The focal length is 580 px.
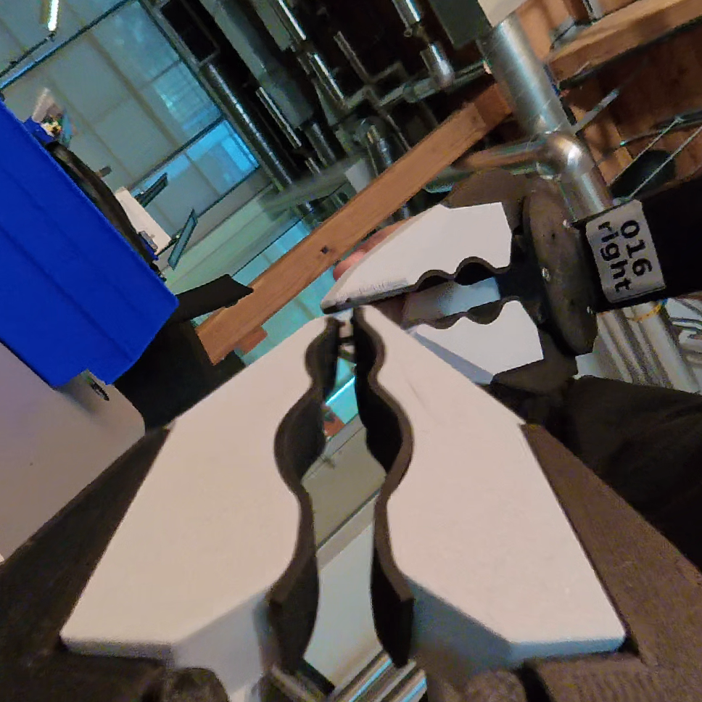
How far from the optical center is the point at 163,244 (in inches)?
104.21

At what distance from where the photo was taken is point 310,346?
0.118m

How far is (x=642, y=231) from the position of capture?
0.246 m

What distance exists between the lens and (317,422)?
0.103 metres

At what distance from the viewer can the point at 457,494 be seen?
0.082 metres

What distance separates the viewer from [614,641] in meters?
0.063

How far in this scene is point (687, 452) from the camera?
363 millimetres

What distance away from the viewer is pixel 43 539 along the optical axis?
0.246 feet

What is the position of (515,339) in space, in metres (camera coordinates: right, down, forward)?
(0.061, -0.003, 0.216)

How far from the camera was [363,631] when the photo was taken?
307.8 centimetres
